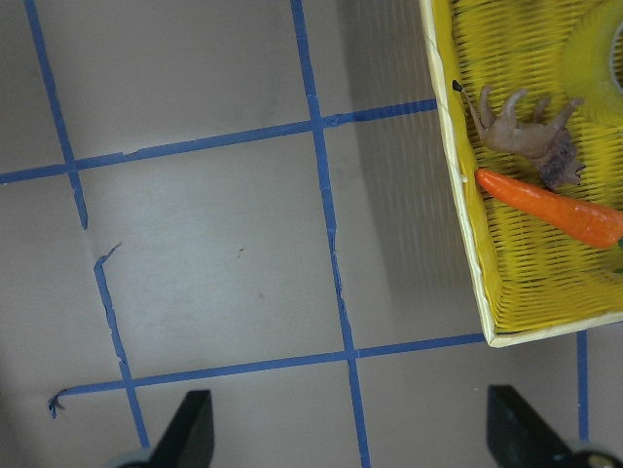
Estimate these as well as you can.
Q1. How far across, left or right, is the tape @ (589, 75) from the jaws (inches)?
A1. 8.2 inches right

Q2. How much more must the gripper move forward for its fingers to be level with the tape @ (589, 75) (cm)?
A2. about 22.0 centimetres

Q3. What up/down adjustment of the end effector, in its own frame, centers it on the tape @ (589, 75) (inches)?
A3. 6.5 inches up

